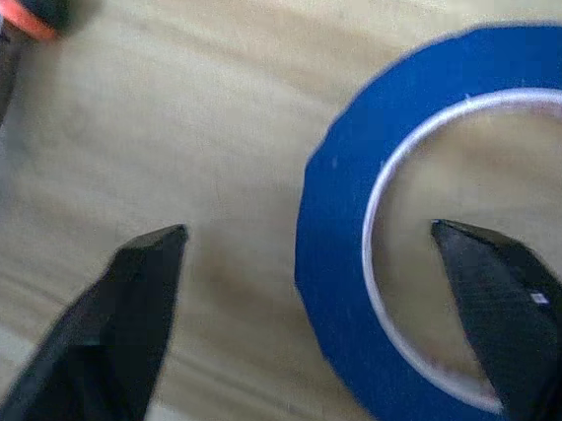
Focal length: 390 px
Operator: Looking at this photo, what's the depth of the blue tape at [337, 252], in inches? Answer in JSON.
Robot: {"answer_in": 4}
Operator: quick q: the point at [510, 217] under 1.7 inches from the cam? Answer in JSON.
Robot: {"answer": false}
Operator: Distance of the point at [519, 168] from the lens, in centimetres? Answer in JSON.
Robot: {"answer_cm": 11}
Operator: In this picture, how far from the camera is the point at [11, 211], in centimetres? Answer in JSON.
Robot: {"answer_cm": 12}
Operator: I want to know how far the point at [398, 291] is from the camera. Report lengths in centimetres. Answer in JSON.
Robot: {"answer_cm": 11}
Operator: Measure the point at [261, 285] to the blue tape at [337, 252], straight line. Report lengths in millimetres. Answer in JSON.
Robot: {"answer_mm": 27}
